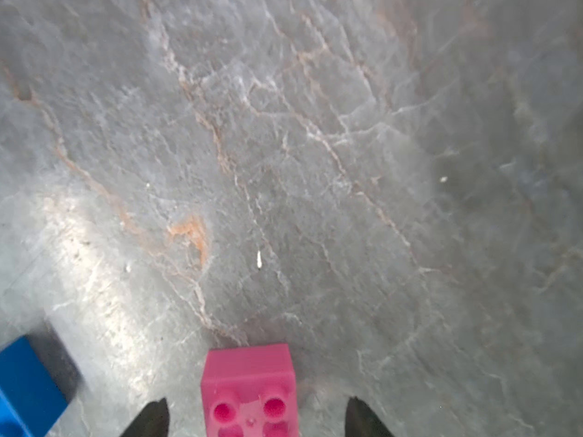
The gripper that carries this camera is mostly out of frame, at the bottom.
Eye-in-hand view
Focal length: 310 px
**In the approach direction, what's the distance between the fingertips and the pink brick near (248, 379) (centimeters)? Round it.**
1 centimeter.

